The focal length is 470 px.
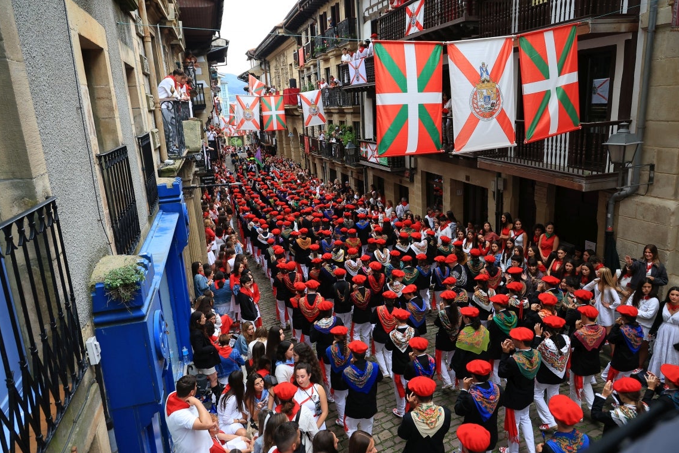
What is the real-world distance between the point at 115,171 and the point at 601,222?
32.6 feet

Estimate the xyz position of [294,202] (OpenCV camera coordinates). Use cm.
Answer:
(-179, -96, 1885)

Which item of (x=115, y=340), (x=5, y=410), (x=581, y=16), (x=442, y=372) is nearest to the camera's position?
(x=5, y=410)

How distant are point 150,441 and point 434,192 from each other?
15240 millimetres

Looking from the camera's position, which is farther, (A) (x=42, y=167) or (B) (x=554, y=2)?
(B) (x=554, y=2)

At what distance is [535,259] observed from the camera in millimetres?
9452

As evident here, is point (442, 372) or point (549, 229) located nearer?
point (442, 372)

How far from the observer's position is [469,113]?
7.79m

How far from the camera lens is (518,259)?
9628 mm

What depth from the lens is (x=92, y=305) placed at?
393 cm

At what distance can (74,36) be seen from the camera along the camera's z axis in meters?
4.30

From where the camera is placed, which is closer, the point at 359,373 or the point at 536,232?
the point at 359,373

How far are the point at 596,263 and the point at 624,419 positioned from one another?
4.95 meters

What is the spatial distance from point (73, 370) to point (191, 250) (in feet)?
33.9

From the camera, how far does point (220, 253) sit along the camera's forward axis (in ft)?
39.0

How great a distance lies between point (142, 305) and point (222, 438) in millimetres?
2063

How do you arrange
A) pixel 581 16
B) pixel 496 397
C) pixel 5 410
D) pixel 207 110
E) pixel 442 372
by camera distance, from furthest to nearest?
1. pixel 207 110
2. pixel 581 16
3. pixel 442 372
4. pixel 496 397
5. pixel 5 410

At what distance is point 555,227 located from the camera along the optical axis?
12.7 metres

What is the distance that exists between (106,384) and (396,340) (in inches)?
153

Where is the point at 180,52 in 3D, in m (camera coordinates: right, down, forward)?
(-6.80, -7.45, 20.41)

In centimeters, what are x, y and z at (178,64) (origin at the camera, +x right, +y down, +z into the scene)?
(-651, -657, 1926)

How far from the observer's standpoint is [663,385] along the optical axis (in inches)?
203

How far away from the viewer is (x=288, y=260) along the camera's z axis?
14.7m
